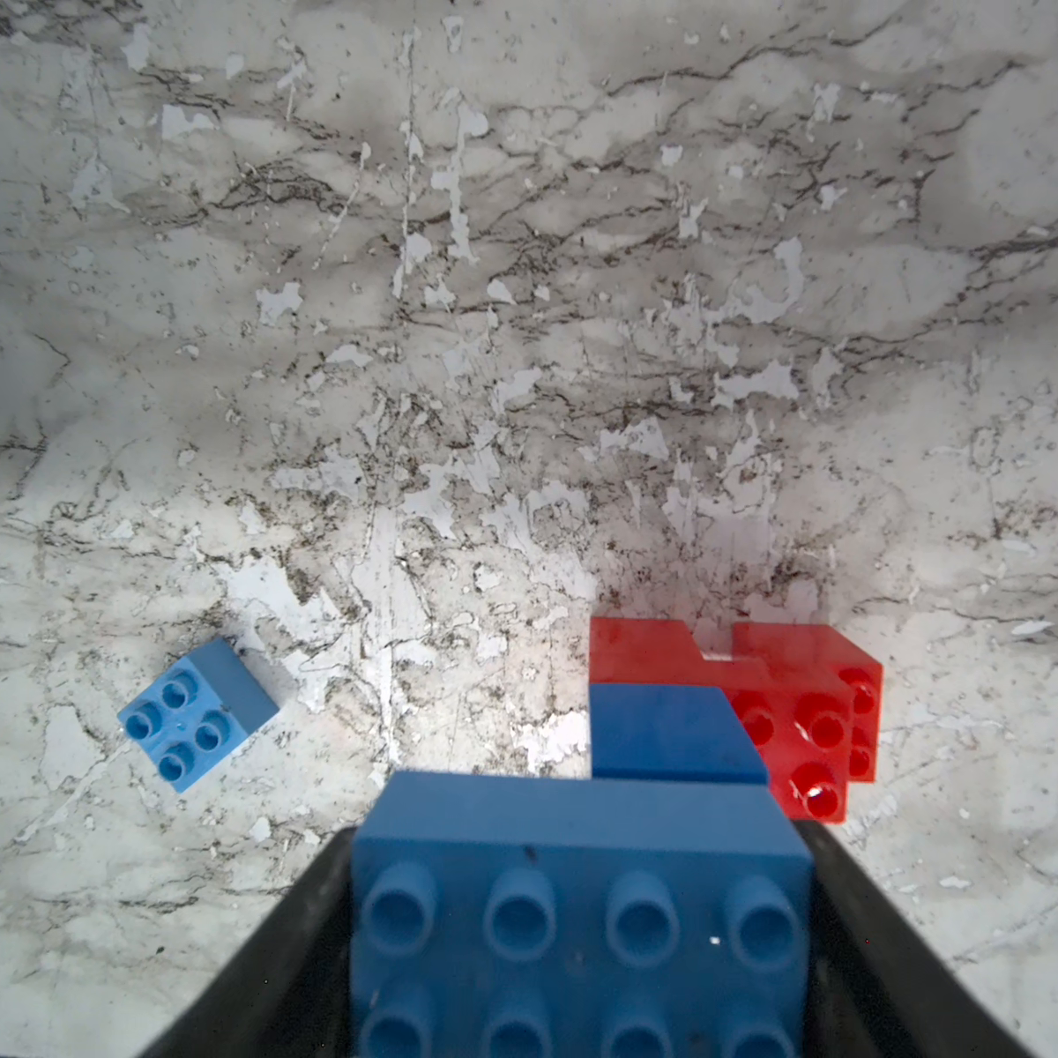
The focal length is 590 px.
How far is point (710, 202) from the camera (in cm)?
18.2
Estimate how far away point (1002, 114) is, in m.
0.175
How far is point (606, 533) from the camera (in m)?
0.195
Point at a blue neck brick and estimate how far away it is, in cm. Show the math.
Pixel: (665, 733)
Opposite edges: (591, 730), (747, 736)
Apparent size = sqrt((747 - 591)^2 + (736 - 730)^2) = 156 px
True size: about 2.9 cm
Depth = focal length * true size / apparent size = 590 * 2.9 / 156 = 11.0 cm
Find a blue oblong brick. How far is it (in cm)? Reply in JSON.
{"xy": [583, 924], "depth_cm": 6.9}
